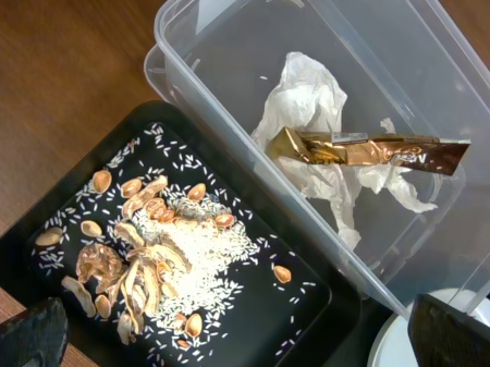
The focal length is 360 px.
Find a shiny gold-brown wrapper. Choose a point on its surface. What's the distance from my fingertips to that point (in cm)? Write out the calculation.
Where the fingertips would meet: pixel (237, 315), depth ≈ 9.5 cm
Shiny gold-brown wrapper: pixel (416, 151), depth ≈ 29.8 cm
Forward = object depth - fingertip depth = 29.8 - 9.5 = 20.3 cm
Right of the fingertips ≈ 14.9 cm
Down from the fingertips ≈ -6.6 cm
Total distance = sqrt(forward^2 + right^2 + down^2) = sqrt(20.3^2 + 14.9^2 + (-6.6)^2) = 26.0 cm
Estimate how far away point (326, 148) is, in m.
0.315
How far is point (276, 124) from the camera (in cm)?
33.2
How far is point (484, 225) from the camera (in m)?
0.325
